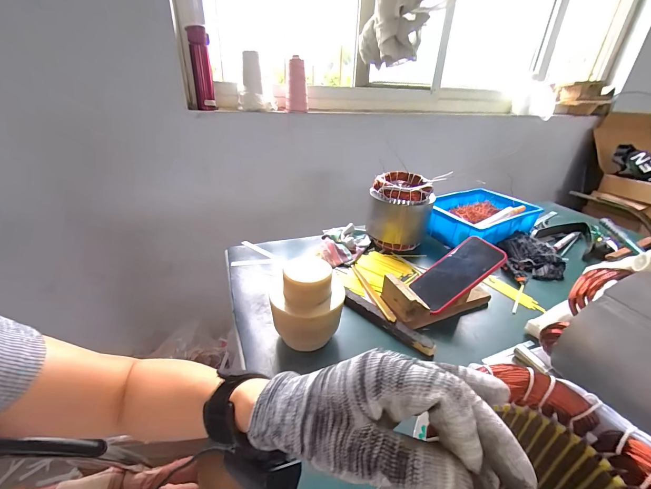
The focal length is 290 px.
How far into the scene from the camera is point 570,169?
1.538 metres

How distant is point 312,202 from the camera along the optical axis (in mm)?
1199

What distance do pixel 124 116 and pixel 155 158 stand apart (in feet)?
0.667

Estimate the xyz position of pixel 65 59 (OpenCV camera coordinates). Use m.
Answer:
(-1.031, -0.731, 1.160)

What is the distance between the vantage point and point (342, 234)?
71.9cm

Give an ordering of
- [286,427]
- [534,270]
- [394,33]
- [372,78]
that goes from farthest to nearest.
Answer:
[372,78], [394,33], [534,270], [286,427]

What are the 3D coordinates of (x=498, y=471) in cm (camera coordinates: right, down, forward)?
(8.7, 11.4, 14.7)

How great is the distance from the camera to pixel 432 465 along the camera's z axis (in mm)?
144

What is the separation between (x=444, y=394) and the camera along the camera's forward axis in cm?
14.5

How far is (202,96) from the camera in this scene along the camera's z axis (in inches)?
34.22

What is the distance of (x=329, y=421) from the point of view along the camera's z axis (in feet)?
0.536

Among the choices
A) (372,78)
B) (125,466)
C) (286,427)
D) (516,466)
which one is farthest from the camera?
(372,78)

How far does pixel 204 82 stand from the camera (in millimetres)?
851

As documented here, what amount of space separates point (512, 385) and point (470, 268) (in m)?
0.332

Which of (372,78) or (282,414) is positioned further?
(372,78)

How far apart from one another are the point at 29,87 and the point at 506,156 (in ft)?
7.443

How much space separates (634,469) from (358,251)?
21.14 inches

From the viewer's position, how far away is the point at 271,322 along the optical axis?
1.635 ft

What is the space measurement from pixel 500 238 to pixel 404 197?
29.1cm

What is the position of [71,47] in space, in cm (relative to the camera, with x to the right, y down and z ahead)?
(-96.8, -75.0, 111.7)

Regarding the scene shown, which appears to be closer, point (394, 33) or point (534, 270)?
point (534, 270)

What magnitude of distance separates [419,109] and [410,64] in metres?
0.220

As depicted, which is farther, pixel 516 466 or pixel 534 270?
pixel 534 270
